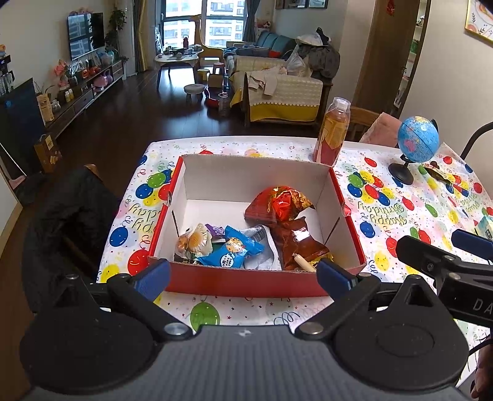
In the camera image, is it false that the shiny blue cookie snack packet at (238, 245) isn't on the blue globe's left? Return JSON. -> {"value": "yes"}
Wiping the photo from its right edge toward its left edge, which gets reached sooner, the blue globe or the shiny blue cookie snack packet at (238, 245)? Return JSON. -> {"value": "the blue globe"}
